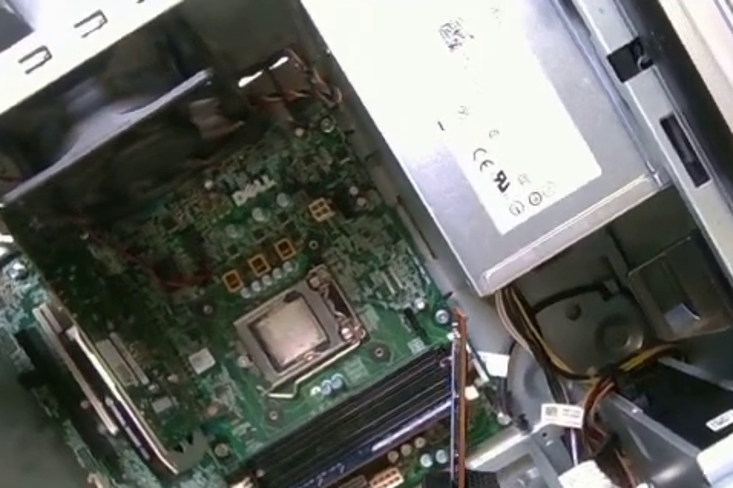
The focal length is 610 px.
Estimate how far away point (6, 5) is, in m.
0.35
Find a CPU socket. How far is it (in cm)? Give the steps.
Location: (308, 326)
Endpoints: (251, 359), (345, 301)
Size in the image = sqrt((345 - 251)^2 + (359 - 301)^2) = 110 px
Real size ≈ 6.6 cm
Depth = focal length * real size / size in the image = 610 * 6.6 / 110 = 36.6 cm
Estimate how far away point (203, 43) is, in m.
0.24
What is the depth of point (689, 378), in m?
0.29
